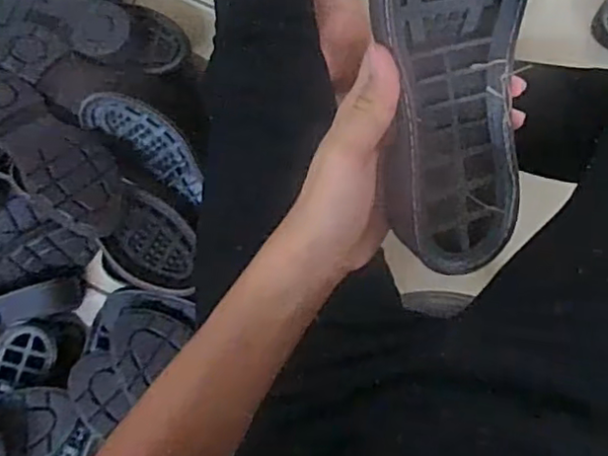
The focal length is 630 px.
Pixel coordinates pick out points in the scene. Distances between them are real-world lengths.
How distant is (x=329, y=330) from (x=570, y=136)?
0.324 meters

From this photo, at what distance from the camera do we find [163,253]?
0.766 metres

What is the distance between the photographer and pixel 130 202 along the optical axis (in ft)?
2.443

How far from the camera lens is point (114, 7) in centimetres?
78.9

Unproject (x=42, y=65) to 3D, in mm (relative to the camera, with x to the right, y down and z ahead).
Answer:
(-311, -202, 764)

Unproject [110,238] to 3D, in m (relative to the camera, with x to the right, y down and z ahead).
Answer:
(-0.210, 0.002, 0.735)

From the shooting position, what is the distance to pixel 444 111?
32.7 centimetres

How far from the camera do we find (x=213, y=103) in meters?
0.681

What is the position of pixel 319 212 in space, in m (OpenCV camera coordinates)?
(0.010, -0.011, 0.331)

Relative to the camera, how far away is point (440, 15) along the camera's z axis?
0.319 meters

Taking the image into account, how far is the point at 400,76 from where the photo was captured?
0.307 meters

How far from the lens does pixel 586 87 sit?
0.609 metres

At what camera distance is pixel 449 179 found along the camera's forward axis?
1.133 feet
